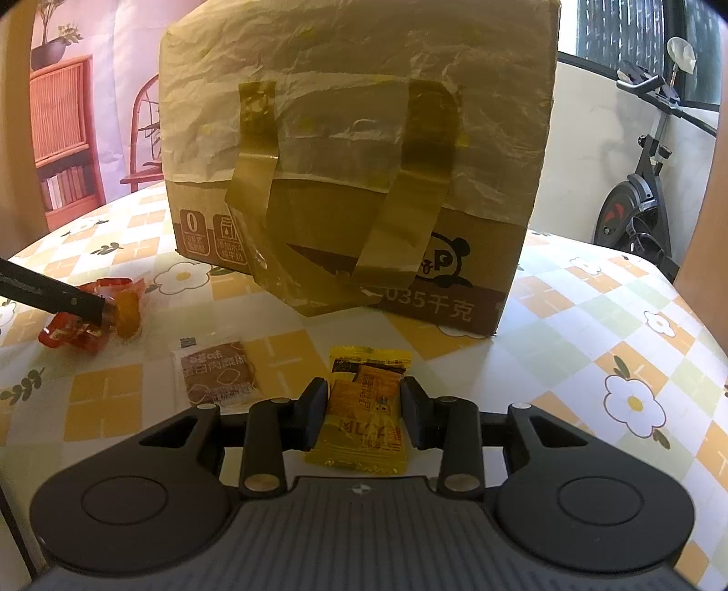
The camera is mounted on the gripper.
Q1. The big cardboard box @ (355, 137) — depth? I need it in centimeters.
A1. About 17.7 centimeters from the camera.

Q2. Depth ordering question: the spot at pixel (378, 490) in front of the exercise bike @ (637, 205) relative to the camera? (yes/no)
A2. Yes

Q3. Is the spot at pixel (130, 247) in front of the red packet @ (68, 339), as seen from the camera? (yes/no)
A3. No

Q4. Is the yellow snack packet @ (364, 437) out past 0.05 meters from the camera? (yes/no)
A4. Yes

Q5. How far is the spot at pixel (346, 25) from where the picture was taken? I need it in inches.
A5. 5.5 inches from the camera.

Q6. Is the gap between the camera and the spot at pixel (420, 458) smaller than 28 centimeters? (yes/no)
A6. Yes

